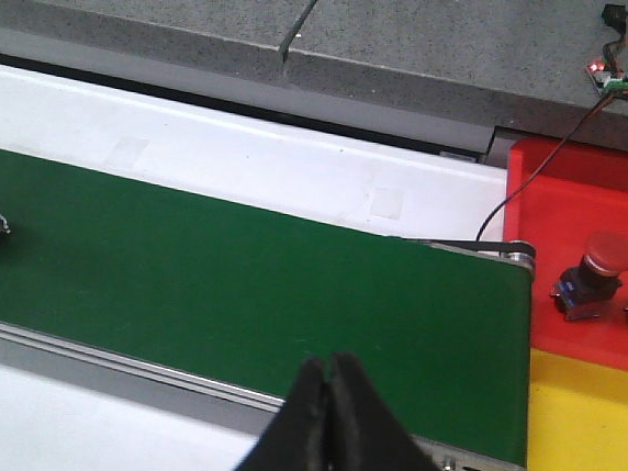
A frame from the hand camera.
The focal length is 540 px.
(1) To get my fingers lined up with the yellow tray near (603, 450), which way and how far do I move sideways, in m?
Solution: 0.194 to the right
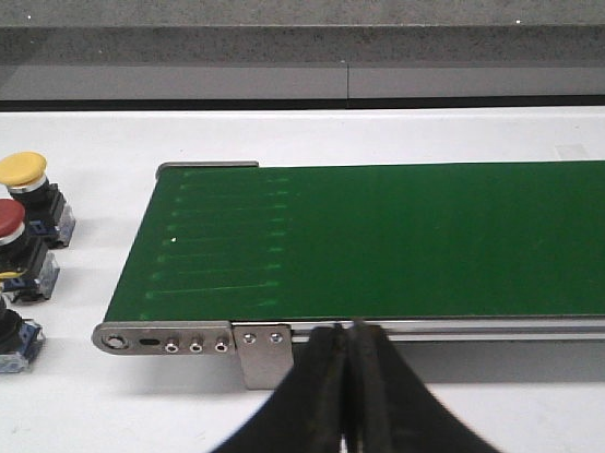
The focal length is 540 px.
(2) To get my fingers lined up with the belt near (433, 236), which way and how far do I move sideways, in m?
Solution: 0.063 to the right
